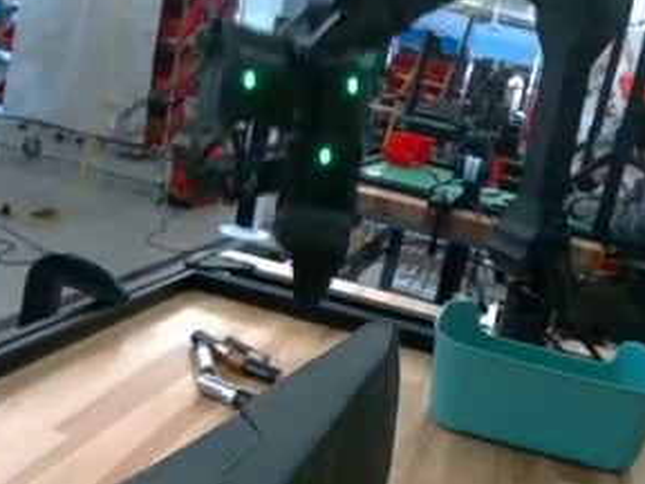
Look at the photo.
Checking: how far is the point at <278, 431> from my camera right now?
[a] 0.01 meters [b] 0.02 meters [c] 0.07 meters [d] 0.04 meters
[c]
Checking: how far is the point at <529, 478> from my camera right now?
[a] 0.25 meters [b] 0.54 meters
[b]
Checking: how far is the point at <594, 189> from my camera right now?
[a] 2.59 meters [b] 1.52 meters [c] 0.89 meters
[b]
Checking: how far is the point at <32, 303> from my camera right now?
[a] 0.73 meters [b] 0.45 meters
[a]
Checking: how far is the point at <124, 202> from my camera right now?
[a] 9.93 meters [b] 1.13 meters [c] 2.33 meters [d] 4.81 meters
[d]
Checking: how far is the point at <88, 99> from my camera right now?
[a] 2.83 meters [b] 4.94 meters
[b]
